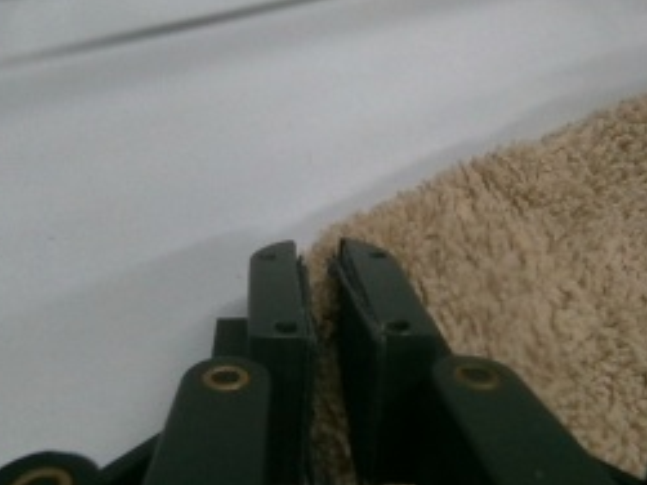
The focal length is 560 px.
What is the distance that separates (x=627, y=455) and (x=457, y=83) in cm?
10.3

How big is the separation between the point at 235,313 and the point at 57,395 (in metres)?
0.04

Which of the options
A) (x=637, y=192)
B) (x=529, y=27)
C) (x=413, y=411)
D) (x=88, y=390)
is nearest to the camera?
(x=413, y=411)

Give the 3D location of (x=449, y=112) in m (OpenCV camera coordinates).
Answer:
(0.033, -0.034, 0.154)

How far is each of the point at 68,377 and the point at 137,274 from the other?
0.94 inches

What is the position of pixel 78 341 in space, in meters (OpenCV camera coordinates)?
(-0.046, 0.019, 0.101)

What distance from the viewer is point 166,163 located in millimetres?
123

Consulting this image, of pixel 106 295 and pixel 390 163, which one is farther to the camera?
pixel 390 163

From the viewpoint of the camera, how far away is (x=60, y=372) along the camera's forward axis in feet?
0.32

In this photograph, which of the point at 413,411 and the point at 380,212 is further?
the point at 380,212

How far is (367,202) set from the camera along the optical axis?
0.13 meters

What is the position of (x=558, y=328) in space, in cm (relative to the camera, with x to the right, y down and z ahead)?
(4.0, 1.5, 10.2)

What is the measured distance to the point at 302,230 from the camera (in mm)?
126

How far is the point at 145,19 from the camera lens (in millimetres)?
139

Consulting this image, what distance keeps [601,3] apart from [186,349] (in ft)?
0.58

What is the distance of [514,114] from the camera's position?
0.526 feet

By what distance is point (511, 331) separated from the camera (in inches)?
3.91

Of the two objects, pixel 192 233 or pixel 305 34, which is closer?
pixel 192 233

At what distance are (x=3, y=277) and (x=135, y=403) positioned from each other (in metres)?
0.04

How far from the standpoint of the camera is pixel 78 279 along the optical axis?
10.6 centimetres

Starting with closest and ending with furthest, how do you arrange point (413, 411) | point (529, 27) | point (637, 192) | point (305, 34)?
point (413, 411) → point (637, 192) → point (305, 34) → point (529, 27)

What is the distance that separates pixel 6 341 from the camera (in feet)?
0.32
